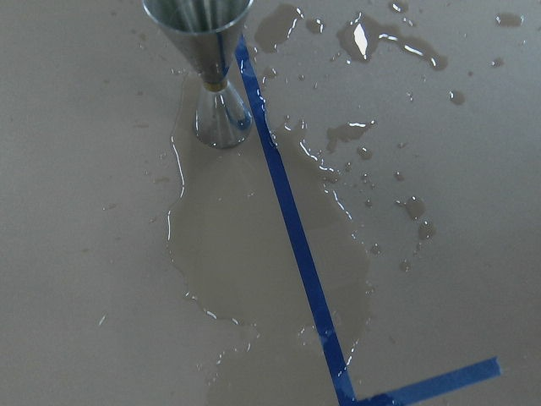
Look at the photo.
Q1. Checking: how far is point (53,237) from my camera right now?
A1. 25.0 centimetres

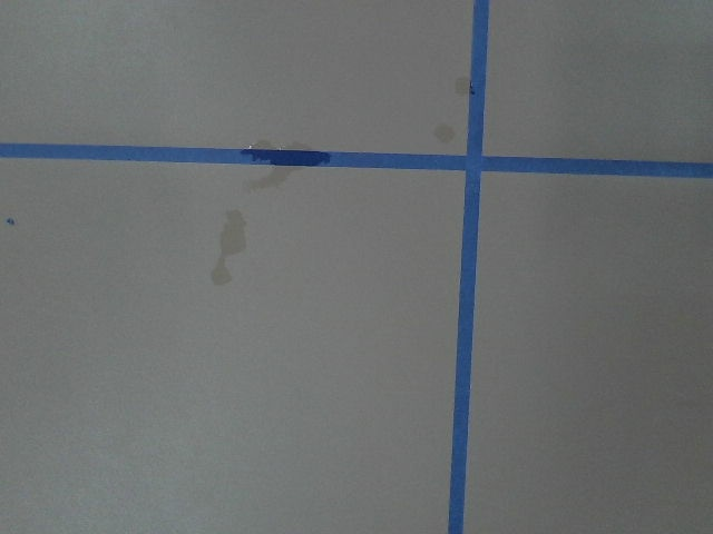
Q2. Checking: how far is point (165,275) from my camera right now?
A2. 35.4 centimetres

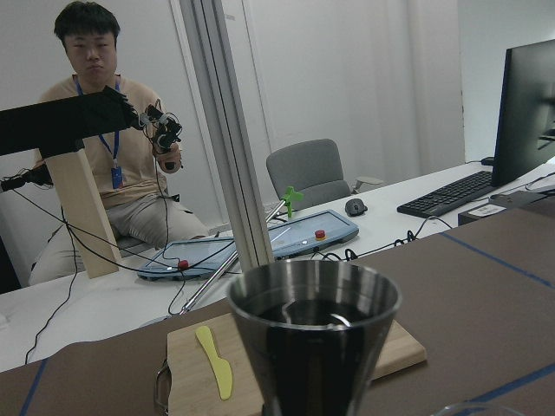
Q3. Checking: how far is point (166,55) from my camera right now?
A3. 238.7 centimetres

